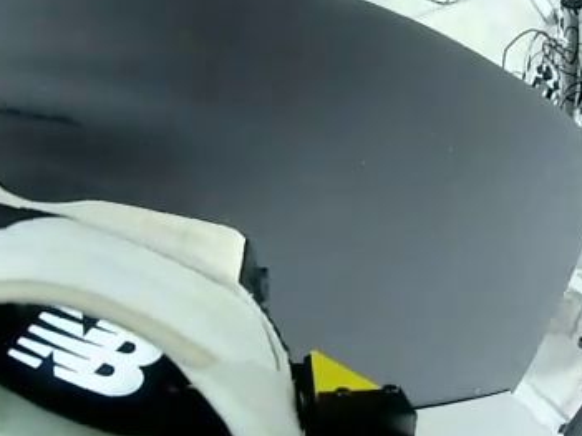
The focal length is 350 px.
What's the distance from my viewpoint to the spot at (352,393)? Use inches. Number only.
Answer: 3.3
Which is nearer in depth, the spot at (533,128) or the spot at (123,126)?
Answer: spot at (123,126)
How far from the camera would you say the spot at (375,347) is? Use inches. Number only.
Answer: 12.9
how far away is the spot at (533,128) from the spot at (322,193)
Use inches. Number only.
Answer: 9.9
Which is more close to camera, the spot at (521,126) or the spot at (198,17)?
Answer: spot at (198,17)
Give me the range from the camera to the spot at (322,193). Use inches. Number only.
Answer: 10.8
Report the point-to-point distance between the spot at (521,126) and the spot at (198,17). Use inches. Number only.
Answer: 12.7
